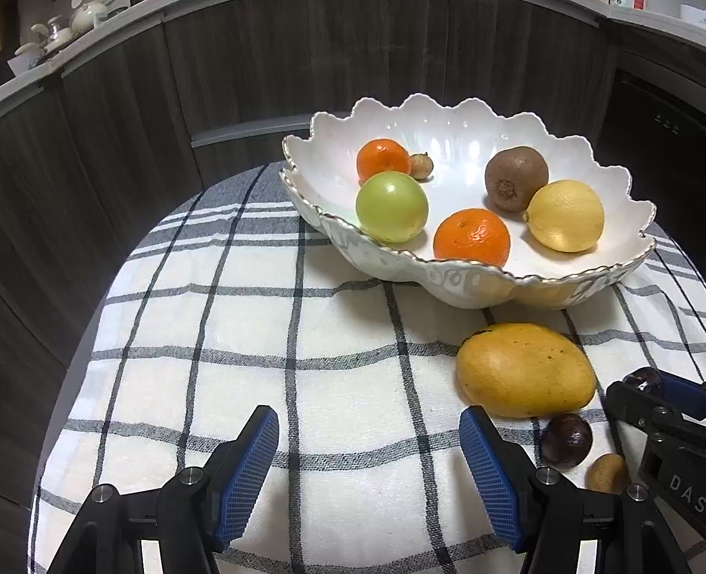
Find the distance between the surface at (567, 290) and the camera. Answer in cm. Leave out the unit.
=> 13.3
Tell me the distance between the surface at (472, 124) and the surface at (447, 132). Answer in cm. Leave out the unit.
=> 3.0
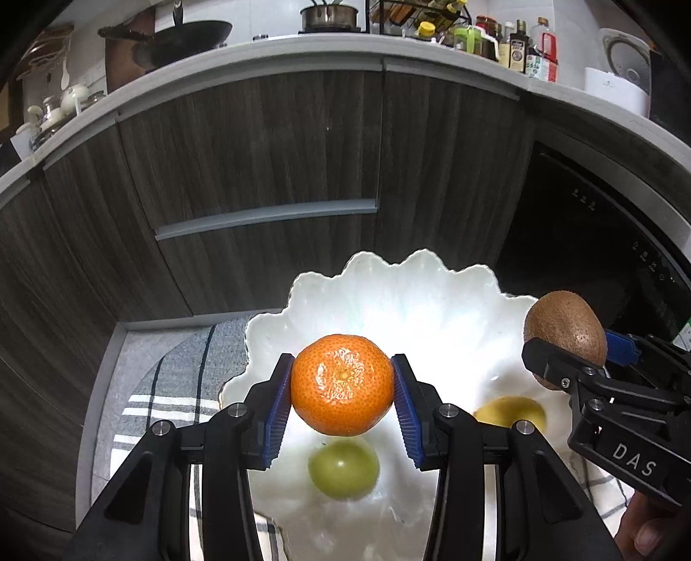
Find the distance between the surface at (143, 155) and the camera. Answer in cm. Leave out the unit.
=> 41.2
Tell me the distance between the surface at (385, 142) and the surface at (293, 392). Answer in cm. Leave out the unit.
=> 55.1
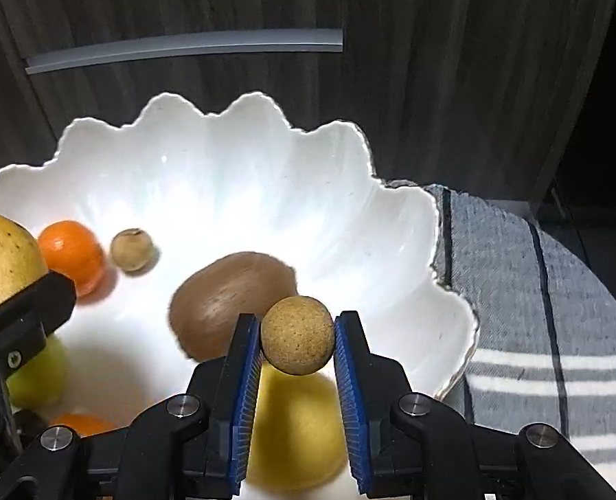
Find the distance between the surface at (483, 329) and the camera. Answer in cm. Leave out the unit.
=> 22.2
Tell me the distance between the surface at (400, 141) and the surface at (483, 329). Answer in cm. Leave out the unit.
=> 54.1
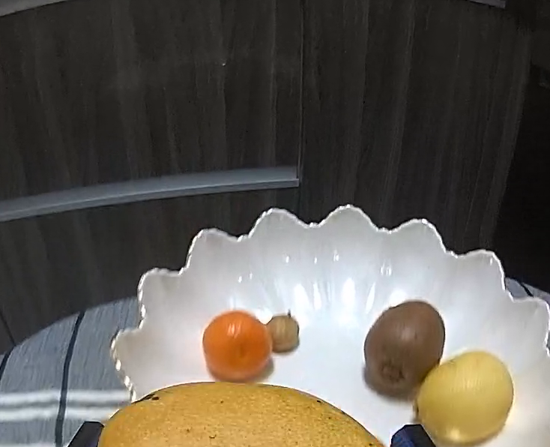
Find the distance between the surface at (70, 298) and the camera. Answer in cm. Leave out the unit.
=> 79.6
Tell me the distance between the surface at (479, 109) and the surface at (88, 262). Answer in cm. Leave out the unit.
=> 74.8
